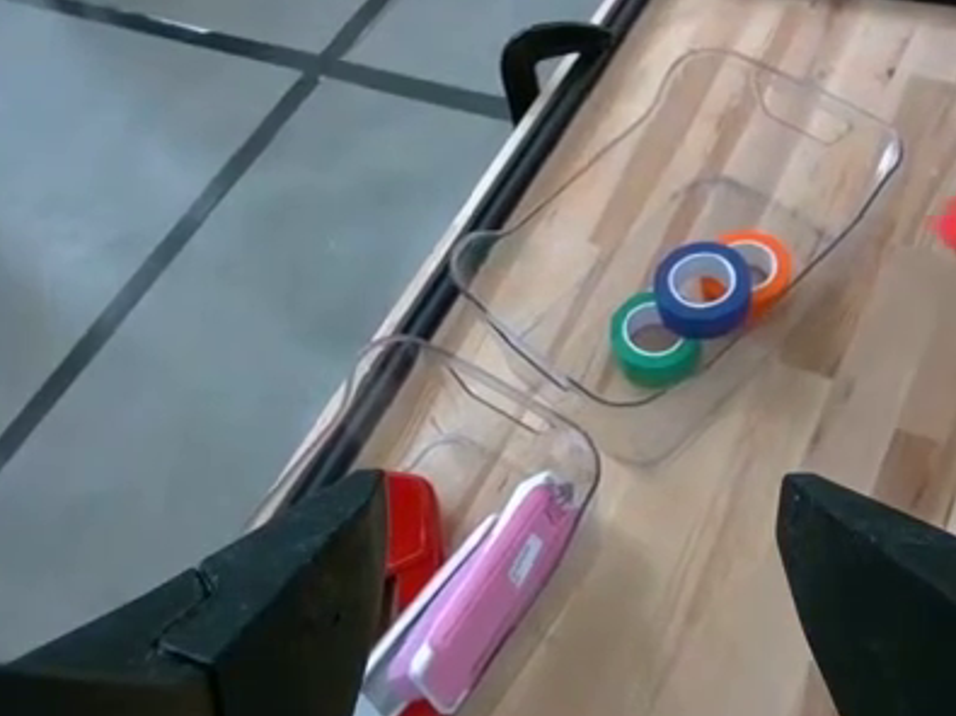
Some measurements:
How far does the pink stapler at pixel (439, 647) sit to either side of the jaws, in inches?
1.8 inches to the left
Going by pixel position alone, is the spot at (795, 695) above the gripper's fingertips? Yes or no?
no
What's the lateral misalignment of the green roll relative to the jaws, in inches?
3.2 inches to the right
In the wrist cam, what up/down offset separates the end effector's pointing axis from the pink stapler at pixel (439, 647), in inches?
7.1 inches down
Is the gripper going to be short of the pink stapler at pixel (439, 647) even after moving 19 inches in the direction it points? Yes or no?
no
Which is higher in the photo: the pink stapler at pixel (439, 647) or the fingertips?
the fingertips
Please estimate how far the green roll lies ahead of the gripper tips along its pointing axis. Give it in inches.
around 15.2 inches
